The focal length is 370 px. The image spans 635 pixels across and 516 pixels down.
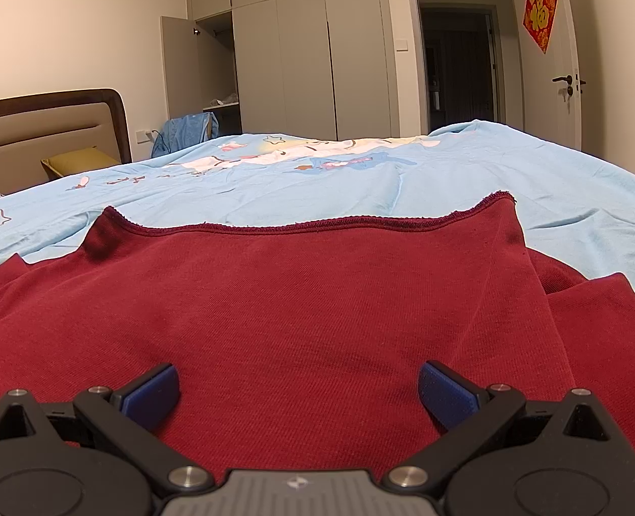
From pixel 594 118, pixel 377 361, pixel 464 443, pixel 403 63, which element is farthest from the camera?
pixel 403 63

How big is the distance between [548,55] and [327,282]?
2574mm

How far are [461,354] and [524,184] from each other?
42.2 cm

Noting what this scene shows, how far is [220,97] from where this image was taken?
3433mm

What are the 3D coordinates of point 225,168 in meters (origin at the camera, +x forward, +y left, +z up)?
(1.013, 0.258, 0.255)

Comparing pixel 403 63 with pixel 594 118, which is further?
pixel 403 63

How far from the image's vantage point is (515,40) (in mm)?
3155

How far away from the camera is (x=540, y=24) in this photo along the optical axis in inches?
71.05

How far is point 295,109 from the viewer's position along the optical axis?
2.931m

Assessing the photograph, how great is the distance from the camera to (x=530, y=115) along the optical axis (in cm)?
236.1

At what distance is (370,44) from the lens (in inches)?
102.05

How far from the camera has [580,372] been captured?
0.455ft

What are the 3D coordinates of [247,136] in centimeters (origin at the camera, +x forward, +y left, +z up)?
(179.2, 34.4, 61.6)

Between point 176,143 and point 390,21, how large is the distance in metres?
1.940

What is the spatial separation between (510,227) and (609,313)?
0.295 feet

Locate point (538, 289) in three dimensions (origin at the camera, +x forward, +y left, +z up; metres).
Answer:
(0.169, -0.115, -0.014)

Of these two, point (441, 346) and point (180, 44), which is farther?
point (180, 44)

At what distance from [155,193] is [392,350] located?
2.137ft

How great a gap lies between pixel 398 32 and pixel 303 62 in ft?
2.666

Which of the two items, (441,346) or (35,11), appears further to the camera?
(35,11)

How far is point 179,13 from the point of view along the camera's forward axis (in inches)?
108.37

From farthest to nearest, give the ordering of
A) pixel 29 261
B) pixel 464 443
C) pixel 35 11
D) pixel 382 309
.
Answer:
1. pixel 35 11
2. pixel 29 261
3. pixel 382 309
4. pixel 464 443

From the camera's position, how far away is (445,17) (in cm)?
360.1
